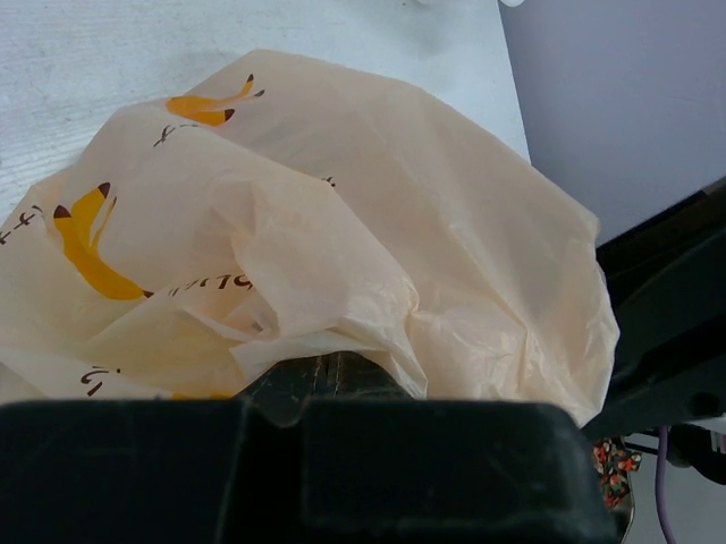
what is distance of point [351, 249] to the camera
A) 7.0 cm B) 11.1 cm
B
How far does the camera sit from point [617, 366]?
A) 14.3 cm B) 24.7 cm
A
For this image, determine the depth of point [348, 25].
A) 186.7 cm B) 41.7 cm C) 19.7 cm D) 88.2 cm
B
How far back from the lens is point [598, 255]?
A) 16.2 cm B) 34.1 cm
A
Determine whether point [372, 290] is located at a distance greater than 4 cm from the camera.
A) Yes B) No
A
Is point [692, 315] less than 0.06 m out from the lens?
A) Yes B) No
B
